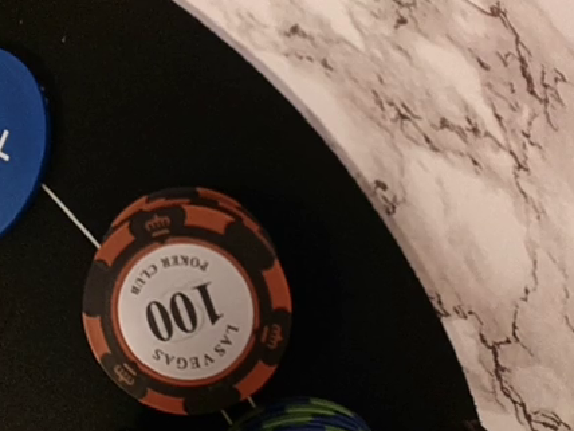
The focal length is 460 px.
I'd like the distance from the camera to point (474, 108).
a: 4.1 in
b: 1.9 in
a: 4.1 in
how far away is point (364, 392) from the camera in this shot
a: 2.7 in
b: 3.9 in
b: 3.9 in
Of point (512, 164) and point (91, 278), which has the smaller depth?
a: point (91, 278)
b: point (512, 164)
a: point (91, 278)
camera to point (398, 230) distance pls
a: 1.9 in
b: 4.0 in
b: 4.0 in
